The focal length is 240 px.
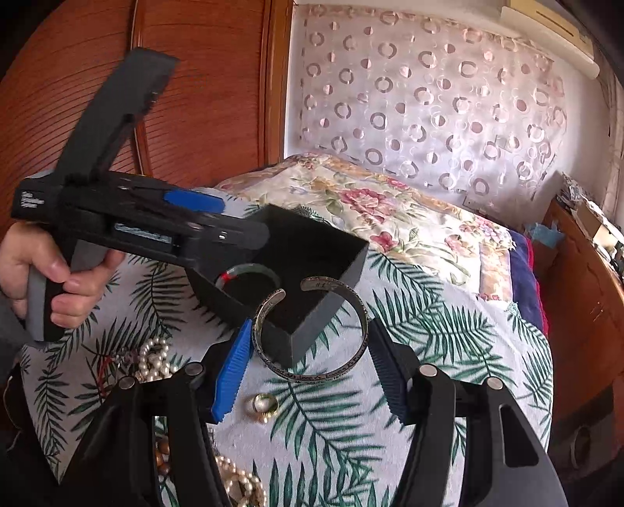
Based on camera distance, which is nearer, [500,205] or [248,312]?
[248,312]

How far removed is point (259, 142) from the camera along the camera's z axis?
123.2cm

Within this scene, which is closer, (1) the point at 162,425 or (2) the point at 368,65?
(1) the point at 162,425

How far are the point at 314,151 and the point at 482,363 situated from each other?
227.1 centimetres

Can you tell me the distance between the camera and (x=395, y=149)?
1.738 meters

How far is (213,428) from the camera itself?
14.0cm

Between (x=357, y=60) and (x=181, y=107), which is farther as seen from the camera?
(x=357, y=60)

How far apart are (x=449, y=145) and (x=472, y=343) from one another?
185.4cm

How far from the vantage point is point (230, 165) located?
1123mm

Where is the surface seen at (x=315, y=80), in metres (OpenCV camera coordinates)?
(0.045, -1.624, 1.675)

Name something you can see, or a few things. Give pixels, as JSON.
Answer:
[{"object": "silver open cuff bracelet", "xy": [312, 374]}, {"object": "gold ring", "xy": [265, 406]}]

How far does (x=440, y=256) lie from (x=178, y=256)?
872 mm

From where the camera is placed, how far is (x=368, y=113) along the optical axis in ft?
5.454

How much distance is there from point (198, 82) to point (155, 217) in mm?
1041

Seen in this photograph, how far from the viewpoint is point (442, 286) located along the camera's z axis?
267mm

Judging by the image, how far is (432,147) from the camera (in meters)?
1.564

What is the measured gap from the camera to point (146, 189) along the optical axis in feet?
0.474

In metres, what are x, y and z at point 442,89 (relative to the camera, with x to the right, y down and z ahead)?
(0.986, -1.298, 1.233)
